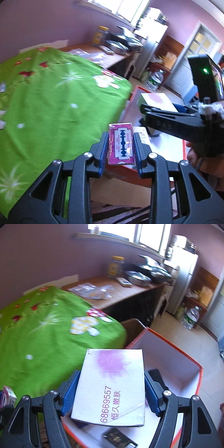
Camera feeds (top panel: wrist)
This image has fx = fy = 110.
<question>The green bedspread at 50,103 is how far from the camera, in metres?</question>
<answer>It's about 0.176 metres away.</answer>
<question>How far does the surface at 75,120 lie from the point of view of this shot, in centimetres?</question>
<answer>17.1 centimetres from the camera.</answer>
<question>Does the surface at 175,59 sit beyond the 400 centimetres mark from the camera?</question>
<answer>no</answer>
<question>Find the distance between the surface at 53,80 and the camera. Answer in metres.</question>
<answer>Approximately 0.217 metres.</answer>
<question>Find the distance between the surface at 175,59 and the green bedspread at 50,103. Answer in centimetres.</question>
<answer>~252.8 centimetres</answer>
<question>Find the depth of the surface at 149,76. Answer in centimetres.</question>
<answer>192.0 centimetres or so.</answer>
